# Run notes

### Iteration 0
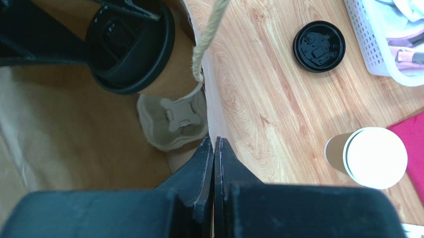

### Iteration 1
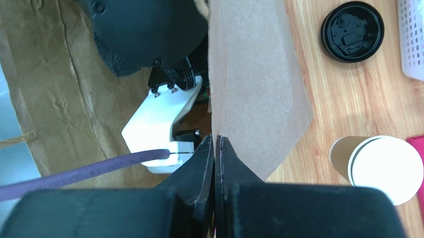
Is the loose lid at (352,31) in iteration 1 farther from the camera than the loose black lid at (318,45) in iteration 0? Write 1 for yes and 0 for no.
0
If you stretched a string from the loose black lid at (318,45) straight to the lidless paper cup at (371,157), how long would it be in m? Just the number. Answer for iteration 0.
0.213
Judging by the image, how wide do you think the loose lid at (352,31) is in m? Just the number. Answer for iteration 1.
0.095
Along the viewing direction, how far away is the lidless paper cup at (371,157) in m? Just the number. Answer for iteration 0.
0.373
